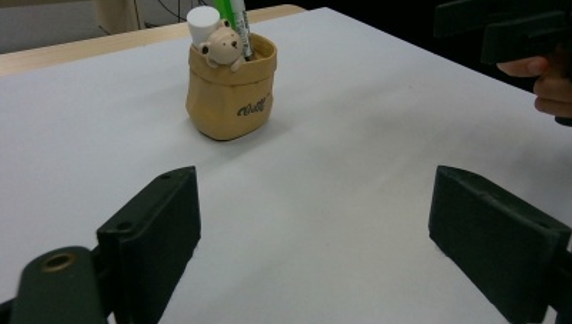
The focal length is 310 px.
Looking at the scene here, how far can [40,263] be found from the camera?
6.3 cm

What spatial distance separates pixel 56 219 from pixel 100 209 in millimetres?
27

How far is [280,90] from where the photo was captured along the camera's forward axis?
38.0cm

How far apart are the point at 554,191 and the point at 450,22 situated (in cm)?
21.0

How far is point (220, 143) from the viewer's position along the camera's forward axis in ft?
0.963

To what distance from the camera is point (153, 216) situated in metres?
0.072

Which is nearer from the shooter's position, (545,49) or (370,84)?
(545,49)

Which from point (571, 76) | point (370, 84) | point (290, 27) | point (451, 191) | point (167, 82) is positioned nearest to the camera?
point (451, 191)

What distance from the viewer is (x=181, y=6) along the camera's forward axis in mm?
1998

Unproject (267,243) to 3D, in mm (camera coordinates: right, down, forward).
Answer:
(-13, 58, 222)

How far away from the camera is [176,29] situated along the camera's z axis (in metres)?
0.518

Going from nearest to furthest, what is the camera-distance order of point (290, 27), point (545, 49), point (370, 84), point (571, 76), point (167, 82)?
point (545, 49), point (571, 76), point (167, 82), point (370, 84), point (290, 27)

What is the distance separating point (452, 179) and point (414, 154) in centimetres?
26.6

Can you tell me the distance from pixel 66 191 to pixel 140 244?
0.209 meters

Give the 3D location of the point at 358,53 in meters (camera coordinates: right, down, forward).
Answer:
(0.118, -0.175, 0.498)

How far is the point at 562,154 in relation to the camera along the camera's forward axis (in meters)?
0.362

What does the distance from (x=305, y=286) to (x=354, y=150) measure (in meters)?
0.156

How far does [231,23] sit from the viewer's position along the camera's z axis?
277 mm

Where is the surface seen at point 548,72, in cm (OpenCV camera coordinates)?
(20.8, -7.1, 24.0)

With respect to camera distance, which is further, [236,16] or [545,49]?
[236,16]

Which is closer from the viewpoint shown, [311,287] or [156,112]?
[311,287]

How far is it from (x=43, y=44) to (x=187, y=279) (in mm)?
2087

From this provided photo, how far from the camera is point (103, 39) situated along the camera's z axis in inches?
17.99
